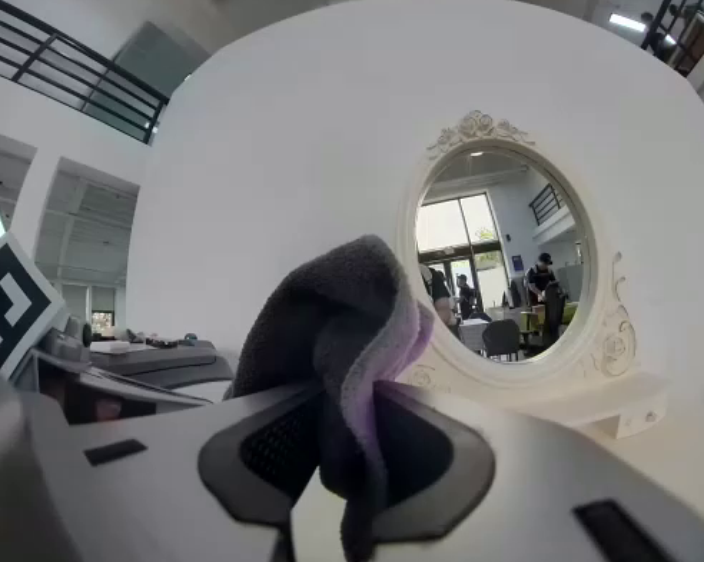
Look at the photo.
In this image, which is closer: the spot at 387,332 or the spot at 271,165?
The spot at 387,332.

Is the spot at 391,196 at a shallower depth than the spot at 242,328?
yes

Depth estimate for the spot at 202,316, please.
Somewhere near 81.7 cm.

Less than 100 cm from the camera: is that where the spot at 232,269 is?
yes

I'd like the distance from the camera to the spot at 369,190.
60.3 cm or so.

